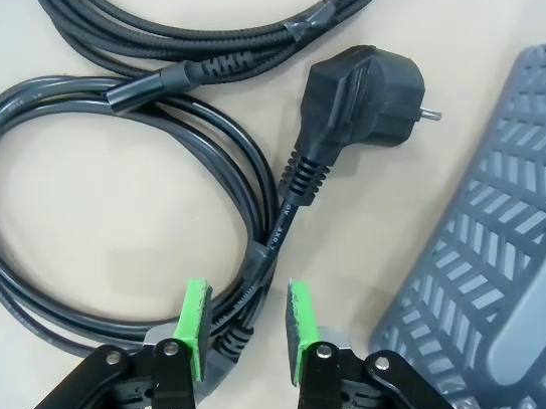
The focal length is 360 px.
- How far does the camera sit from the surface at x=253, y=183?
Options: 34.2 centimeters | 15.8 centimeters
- 15.8 centimeters
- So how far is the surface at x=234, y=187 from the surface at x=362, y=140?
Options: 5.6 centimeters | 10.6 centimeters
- 5.6 centimeters
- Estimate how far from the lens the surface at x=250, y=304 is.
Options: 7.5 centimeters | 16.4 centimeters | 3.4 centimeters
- 16.4 centimeters
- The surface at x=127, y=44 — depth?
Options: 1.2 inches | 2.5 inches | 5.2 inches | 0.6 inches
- 5.2 inches
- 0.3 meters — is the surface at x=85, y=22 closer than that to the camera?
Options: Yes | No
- Yes
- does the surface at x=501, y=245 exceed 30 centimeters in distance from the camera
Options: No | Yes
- No
